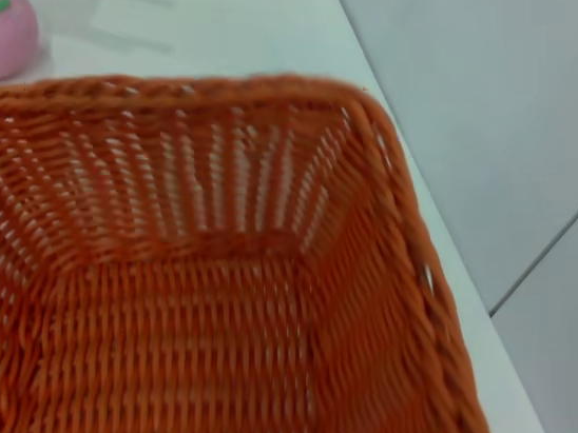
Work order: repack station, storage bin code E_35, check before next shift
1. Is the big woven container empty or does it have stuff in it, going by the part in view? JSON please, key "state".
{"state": "empty"}
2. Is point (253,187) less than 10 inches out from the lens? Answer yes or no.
no
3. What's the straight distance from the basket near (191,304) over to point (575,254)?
8.1 inches
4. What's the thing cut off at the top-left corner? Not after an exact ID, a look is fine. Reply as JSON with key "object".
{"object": "rounded pink item with a bit of green on top"}
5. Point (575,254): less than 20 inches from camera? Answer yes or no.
yes
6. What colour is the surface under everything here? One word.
White
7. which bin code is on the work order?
Bin code E_35
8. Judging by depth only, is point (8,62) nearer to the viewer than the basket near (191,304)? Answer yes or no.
no
